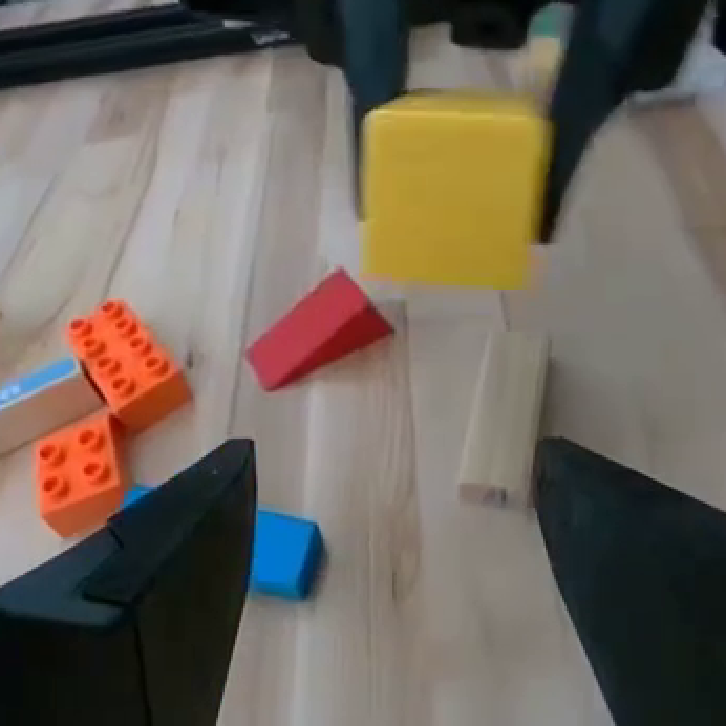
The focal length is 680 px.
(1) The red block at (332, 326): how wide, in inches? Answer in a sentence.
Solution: From the image, the width of the red block at (332, 326) is estimated at 1.1 inches.
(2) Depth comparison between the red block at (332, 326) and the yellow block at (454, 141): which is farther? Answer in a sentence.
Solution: From the camera's viewpoint, the farther of the red block at (332, 326) and the yellow block at (454, 141) is the red block.
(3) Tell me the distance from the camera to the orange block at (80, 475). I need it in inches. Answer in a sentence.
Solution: The camera is separated from the orange block at (80, 475) by 10.1 inches.
